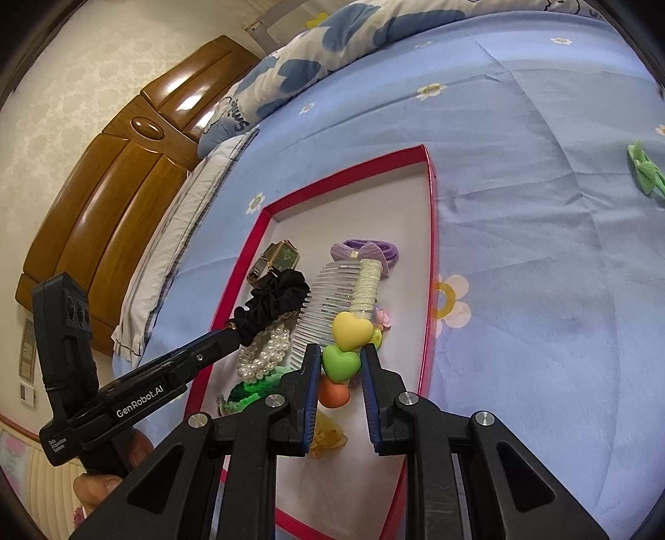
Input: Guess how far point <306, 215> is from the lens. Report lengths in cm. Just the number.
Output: 27.4
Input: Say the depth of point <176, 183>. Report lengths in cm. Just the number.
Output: 85.0
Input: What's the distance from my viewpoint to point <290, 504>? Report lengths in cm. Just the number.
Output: 12.7
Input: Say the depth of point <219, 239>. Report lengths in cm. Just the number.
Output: 42.0
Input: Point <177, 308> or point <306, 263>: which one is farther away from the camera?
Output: point <177, 308>
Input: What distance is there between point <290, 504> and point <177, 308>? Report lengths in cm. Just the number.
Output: 40.4
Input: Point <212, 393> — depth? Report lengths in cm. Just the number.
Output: 22.2
